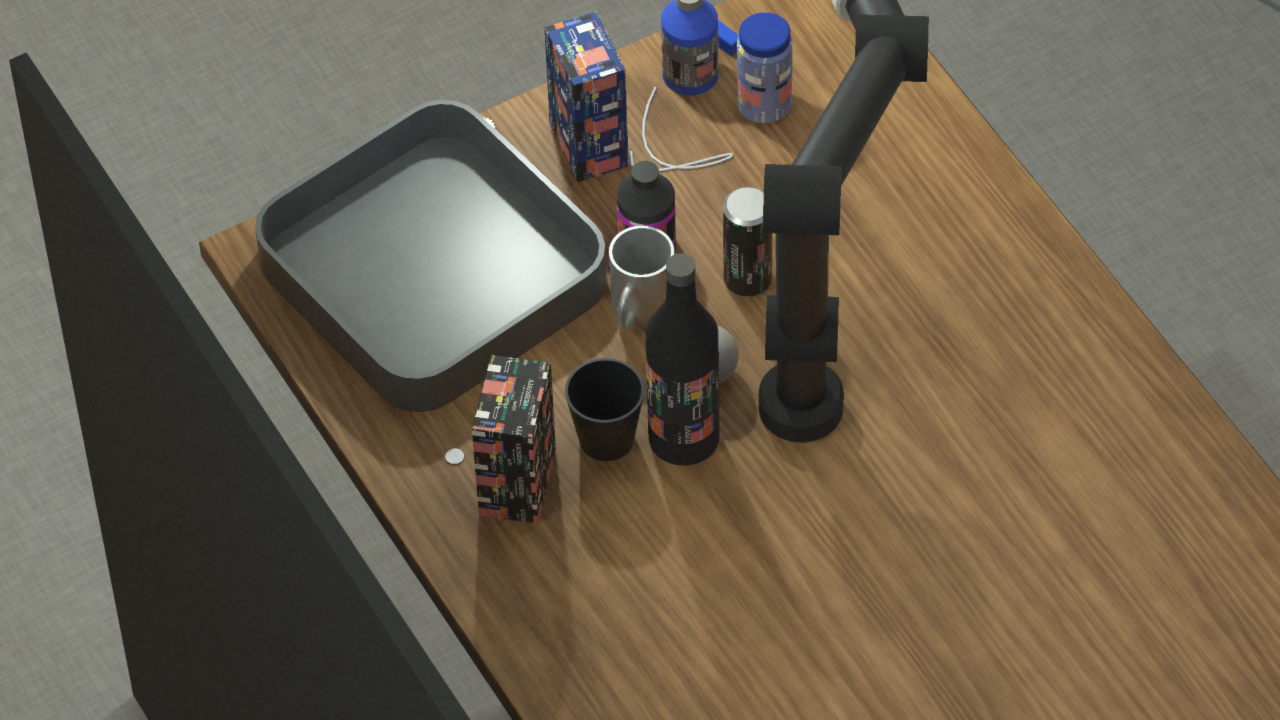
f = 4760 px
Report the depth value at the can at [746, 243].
5.11 metres

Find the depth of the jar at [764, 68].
5.25 metres

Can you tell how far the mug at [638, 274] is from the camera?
5.20 metres

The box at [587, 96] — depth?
5.17 metres

